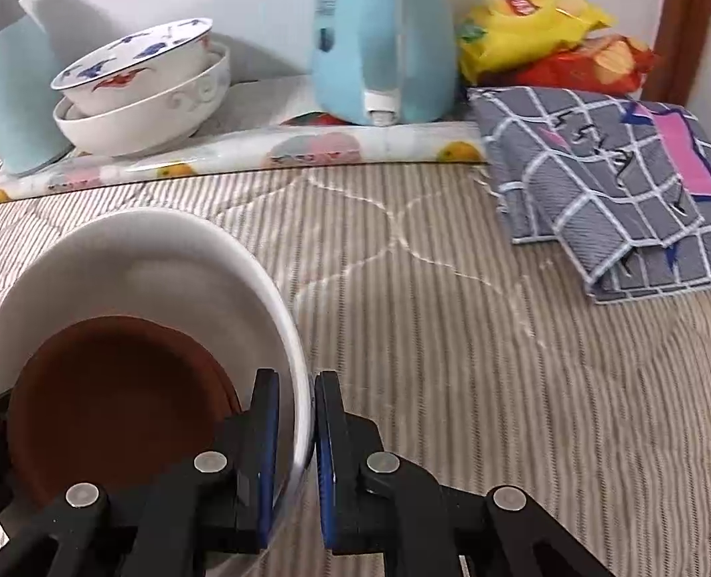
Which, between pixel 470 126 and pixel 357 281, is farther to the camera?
pixel 470 126

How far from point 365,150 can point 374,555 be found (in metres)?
0.288

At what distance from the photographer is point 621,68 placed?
0.272 meters

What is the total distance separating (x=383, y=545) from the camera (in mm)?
67

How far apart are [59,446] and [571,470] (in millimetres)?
245

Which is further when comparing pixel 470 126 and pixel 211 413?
pixel 470 126

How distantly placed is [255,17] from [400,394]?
0.432 metres

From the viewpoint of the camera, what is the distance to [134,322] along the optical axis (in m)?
0.110

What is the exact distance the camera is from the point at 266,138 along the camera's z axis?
328 mm

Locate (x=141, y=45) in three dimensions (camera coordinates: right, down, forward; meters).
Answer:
(-0.242, -0.288, 0.376)

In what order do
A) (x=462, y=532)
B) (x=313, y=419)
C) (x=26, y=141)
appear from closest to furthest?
(x=462, y=532) → (x=313, y=419) → (x=26, y=141)

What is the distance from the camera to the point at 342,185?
331 millimetres

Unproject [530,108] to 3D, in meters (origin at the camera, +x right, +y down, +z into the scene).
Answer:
(0.145, -0.141, 0.289)

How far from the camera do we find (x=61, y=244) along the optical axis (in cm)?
11.4

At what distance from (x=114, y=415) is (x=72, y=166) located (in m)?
0.369

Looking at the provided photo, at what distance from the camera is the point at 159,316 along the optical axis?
138 millimetres

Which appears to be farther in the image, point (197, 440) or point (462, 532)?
point (197, 440)

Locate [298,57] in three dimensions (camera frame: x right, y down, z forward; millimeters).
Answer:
(-62, -280, 441)

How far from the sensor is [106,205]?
0.331m

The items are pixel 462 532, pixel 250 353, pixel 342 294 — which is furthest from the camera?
pixel 342 294

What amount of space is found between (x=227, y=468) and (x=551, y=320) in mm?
241

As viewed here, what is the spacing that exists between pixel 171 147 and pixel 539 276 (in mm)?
339

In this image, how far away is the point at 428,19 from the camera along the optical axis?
11.37 inches
